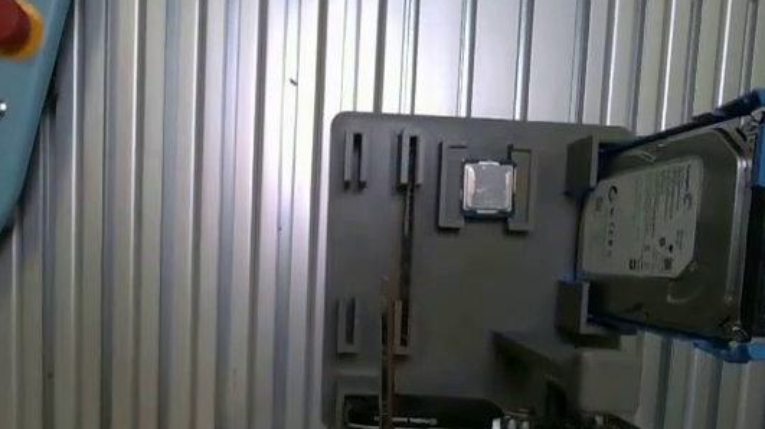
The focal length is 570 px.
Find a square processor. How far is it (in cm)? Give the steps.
Position in the image: (486, 179)
Edge pixels: (487, 218), (489, 162)
Apparent size = sqrt((489 - 487)^2 + (218 - 162)^2) = 56 px
Physical size: about 3.6 cm
Depth = focal length * physical size / apparent size = 570 * 3.6 / 56 = 36.6 cm
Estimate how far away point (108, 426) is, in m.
0.40
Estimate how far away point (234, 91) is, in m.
0.38
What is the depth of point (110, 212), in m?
0.38
